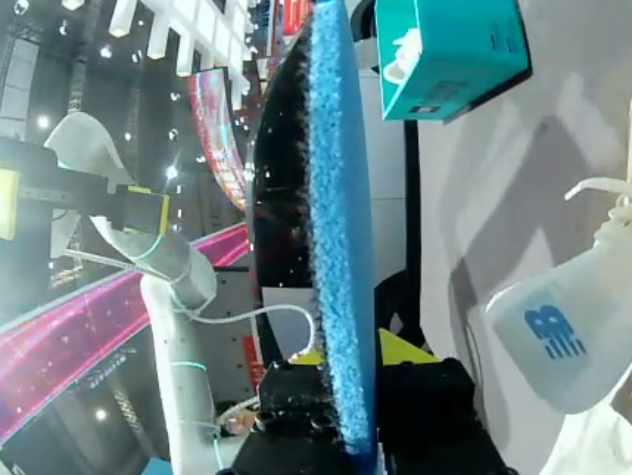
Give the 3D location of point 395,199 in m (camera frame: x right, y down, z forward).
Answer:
(0.671, -0.320, 2.577)

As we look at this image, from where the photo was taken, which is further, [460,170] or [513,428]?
[460,170]

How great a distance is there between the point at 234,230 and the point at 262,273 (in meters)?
3.865

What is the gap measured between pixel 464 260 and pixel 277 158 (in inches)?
88.33

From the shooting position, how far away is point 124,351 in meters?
4.737

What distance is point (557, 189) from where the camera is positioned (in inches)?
9.97

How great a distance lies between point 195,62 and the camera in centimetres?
602.5

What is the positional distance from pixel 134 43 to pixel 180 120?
2018 mm

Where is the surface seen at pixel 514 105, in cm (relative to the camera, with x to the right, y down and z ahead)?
(25.1, -17.0, 31.6)

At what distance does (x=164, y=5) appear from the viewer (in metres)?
4.672

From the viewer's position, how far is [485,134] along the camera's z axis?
0.418 metres

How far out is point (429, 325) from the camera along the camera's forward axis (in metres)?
0.849

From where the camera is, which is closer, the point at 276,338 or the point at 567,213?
the point at 567,213

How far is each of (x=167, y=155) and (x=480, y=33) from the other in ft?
21.445

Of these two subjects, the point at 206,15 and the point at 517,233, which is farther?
the point at 206,15

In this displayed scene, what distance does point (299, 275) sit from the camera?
9.271 feet

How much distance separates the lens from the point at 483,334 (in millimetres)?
463
